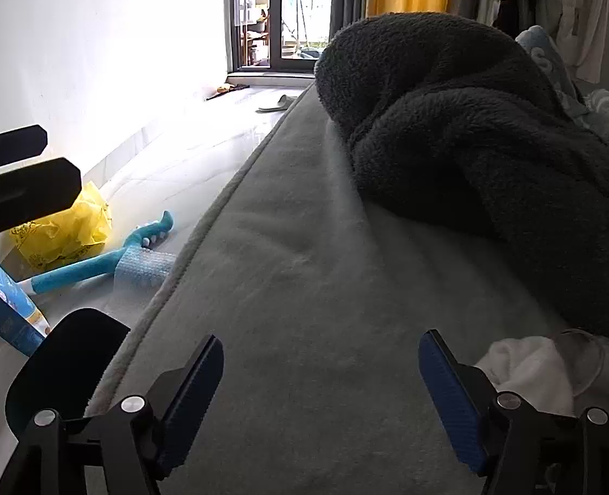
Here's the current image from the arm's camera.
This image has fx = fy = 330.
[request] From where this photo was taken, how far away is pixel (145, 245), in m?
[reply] Depth: 0.874 m.
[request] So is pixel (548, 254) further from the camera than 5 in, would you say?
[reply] Yes
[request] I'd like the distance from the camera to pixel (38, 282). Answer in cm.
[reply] Close to 68.8 cm.
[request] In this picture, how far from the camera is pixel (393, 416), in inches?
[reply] Depth: 5.7 in.
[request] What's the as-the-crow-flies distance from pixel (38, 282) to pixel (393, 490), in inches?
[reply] Best guess: 37.6 in.
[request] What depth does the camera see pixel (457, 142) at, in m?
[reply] Estimated at 0.200 m.
